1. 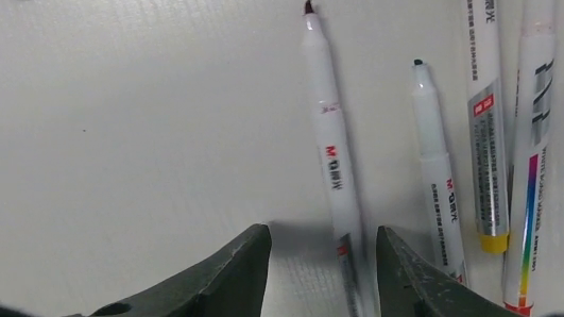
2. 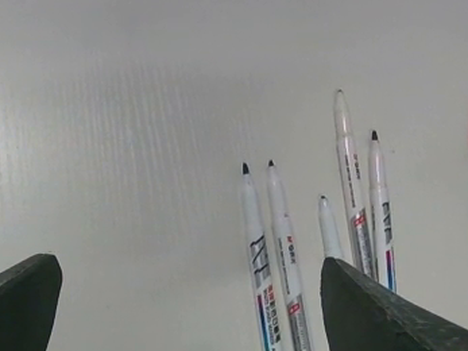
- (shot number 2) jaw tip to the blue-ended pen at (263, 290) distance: 13.8 centimeters
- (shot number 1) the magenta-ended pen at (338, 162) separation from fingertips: 2.8 centimeters
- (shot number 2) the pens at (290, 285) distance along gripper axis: 7.0 centimeters
